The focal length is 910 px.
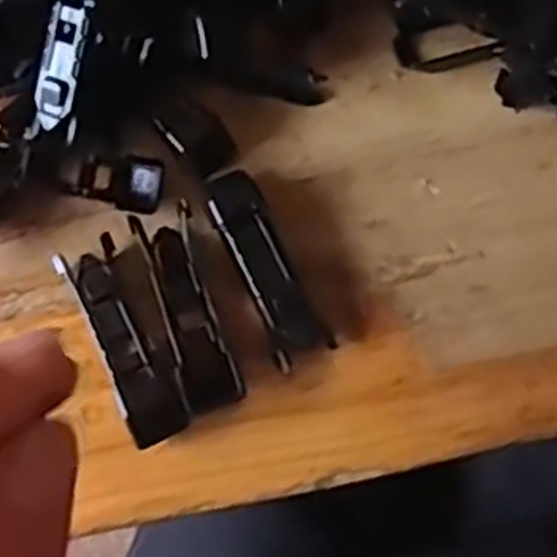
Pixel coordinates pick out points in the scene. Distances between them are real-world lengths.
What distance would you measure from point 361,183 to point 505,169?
5.2 cm

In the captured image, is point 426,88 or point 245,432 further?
point 426,88

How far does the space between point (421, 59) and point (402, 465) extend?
0.470 ft

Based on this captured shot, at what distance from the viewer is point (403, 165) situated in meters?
0.323

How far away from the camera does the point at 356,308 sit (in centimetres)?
30.8

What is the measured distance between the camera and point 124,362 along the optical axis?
11.33 inches

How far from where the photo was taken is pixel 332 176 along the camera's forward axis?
1.052ft

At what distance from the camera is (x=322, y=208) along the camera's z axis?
12.50 inches

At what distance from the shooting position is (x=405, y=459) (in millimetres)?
301

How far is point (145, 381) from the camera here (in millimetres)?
287

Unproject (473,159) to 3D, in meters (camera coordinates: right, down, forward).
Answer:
(0.070, -0.043, 0.325)

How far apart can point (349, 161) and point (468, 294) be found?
0.061 m

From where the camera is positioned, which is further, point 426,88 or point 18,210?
point 426,88

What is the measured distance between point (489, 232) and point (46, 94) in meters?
0.158

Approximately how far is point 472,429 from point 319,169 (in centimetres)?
9.9

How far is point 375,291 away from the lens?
0.311m

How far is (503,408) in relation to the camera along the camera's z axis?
30.5cm

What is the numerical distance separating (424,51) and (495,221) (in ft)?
0.227

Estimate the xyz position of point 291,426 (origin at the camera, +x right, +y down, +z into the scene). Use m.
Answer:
(0.004, 0.046, 0.299)

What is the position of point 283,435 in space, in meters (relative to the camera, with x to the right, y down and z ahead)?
(0.001, 0.049, 0.298)
